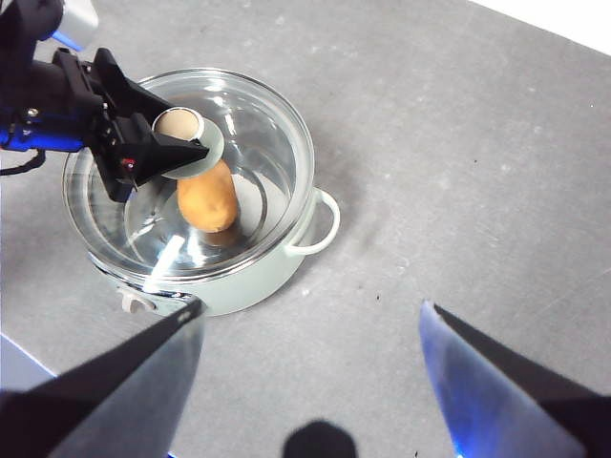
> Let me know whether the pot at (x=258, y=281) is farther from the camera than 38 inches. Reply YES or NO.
NO
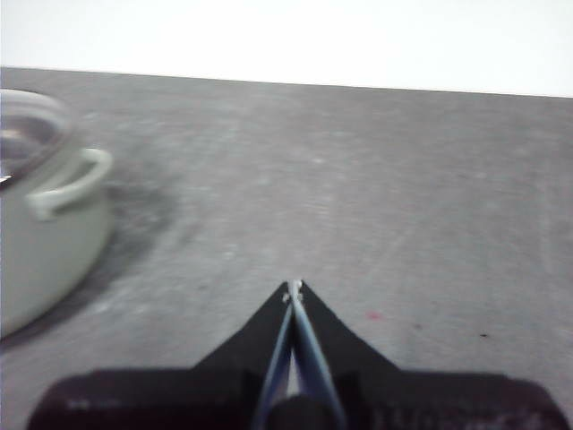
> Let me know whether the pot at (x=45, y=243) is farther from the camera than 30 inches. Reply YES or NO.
NO
